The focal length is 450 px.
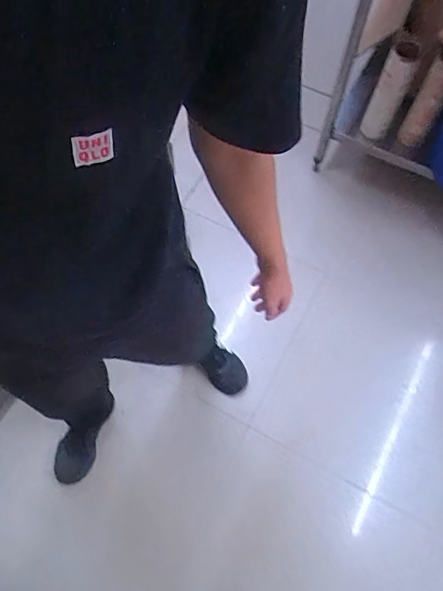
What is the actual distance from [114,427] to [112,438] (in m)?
0.036

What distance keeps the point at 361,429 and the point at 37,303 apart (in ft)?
3.762

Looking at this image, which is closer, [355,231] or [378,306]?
[378,306]

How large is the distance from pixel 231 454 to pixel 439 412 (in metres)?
0.735

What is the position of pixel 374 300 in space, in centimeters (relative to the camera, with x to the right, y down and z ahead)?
(53.6, 1.6, 158.1)

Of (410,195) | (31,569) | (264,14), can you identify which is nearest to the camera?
(264,14)

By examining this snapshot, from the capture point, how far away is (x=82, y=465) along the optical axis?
1284mm

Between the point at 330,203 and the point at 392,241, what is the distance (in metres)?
0.288

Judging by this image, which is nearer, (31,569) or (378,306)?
(31,569)

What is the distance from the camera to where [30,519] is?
132.8 cm

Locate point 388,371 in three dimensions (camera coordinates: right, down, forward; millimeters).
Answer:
(541, 246, 1457)

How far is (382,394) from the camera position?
1439mm

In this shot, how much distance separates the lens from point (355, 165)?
162.3 centimetres

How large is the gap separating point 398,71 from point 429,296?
747mm

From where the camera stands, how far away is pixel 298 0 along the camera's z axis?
0.490m

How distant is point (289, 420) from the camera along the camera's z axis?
4.782 feet

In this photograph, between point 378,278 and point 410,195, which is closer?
point 410,195

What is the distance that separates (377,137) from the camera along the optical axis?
1517mm

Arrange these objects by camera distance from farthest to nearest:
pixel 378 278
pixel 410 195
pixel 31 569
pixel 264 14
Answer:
pixel 378 278 → pixel 410 195 → pixel 31 569 → pixel 264 14

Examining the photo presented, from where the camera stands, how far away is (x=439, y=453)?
1.563 m

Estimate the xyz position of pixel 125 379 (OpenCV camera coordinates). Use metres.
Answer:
(-0.314, 0.276, 1.477)

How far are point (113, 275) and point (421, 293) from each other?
4.059ft

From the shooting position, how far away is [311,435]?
145.7 cm
